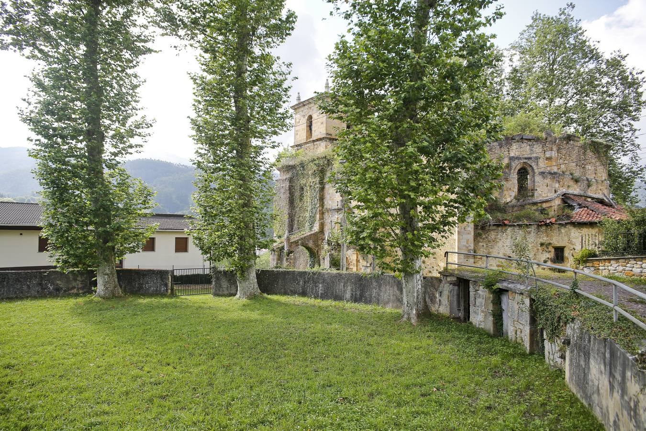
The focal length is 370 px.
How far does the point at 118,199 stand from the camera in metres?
15.7

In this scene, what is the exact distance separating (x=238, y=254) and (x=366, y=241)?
22.0ft

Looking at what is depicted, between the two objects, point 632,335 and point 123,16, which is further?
point 123,16

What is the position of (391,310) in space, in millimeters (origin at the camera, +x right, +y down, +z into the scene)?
(2336, 3254, 12609)

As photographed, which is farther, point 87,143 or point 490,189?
point 87,143

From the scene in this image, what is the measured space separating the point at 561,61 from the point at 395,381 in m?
28.1

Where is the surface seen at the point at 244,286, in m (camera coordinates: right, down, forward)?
(-3.27, 2.93, 15.30)

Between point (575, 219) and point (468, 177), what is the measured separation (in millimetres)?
10088

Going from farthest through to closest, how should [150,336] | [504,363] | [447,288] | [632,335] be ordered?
[447,288], [150,336], [504,363], [632,335]

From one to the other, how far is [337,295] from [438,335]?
6.20 meters

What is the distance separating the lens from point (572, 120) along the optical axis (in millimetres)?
25562

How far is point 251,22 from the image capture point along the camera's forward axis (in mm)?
14773

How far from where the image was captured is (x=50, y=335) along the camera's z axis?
906 cm

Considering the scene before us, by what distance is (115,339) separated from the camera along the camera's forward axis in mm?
8797

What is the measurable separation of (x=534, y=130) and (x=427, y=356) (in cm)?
2041

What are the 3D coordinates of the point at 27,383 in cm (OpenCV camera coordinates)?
(-490, 278, 611)

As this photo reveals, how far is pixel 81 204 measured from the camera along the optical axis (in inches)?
576

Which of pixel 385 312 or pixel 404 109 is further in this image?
pixel 385 312

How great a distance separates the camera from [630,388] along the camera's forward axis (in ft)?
12.6

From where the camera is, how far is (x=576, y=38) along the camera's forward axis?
82.4 ft

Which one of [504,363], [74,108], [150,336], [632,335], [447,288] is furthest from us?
[74,108]

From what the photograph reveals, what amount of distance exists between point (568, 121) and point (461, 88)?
68.9ft

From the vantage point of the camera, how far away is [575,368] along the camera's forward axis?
5.52 meters
